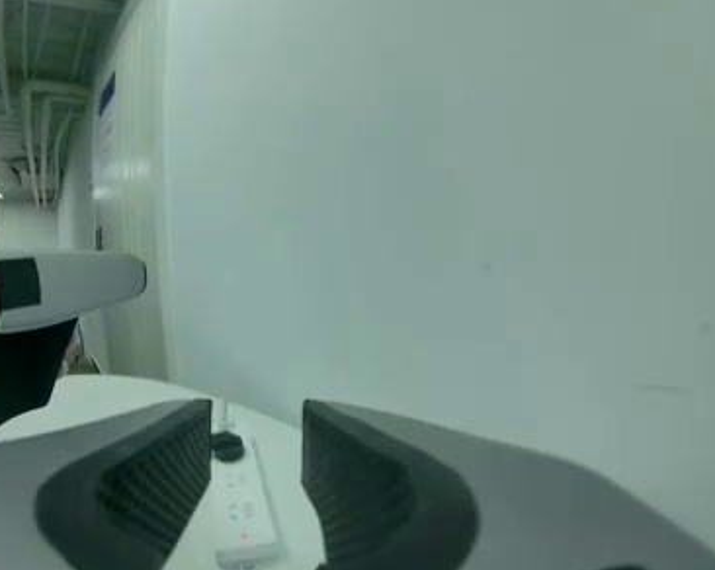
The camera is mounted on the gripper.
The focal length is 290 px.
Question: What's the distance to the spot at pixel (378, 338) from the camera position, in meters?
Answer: 0.347 m

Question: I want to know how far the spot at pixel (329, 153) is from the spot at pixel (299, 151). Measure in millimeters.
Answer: 54 mm

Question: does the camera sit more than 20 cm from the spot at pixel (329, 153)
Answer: yes

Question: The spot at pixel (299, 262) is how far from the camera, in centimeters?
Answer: 40.1 cm

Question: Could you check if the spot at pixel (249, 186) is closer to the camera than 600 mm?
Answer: yes

